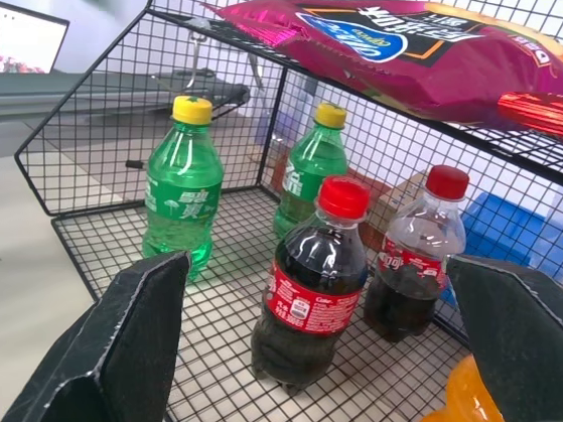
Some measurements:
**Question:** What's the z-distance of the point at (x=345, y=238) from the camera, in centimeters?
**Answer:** 23.6 centimeters

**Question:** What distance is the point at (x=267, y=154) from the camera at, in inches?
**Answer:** 21.3 inches

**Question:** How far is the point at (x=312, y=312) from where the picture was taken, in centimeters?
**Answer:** 23.7 centimeters

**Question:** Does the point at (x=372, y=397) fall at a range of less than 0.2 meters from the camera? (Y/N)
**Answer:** N

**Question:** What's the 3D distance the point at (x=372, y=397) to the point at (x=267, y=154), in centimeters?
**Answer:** 34.3 centimeters

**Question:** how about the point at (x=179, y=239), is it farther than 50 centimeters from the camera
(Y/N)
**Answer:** N

